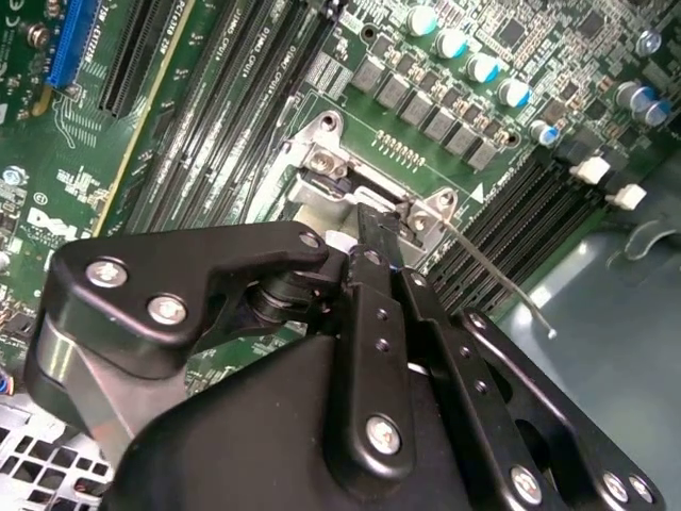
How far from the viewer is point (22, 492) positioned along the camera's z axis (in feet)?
0.750

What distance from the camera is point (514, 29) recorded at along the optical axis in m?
0.140

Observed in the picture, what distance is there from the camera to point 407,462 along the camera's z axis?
0.200 feet

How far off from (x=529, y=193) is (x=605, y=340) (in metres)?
0.063

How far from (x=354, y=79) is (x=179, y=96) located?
0.059 m

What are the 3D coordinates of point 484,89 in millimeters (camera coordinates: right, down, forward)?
(52, -58, 149)

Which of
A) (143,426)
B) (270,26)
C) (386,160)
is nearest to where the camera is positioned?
(143,426)

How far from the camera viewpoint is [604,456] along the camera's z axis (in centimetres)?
8.8

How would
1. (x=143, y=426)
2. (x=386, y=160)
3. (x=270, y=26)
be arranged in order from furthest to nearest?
(x=386, y=160), (x=270, y=26), (x=143, y=426)

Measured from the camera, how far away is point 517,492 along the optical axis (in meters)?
0.063

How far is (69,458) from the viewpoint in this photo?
0.251 meters

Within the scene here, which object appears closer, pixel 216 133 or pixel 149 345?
pixel 149 345

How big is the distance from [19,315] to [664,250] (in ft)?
0.900

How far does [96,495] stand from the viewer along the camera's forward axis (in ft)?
0.807

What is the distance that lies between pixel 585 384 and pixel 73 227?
21.2 centimetres

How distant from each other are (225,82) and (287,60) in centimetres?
2.3

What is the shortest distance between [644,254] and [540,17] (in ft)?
0.309

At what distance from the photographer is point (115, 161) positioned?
0.161 metres

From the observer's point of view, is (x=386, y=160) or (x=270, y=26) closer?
(x=270, y=26)

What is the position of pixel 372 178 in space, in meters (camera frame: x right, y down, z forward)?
(0.013, -0.028, 0.159)

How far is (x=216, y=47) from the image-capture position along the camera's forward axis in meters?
0.140

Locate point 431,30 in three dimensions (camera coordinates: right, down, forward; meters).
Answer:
(0.029, -0.071, 0.133)

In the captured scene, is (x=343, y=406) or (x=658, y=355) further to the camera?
(x=658, y=355)
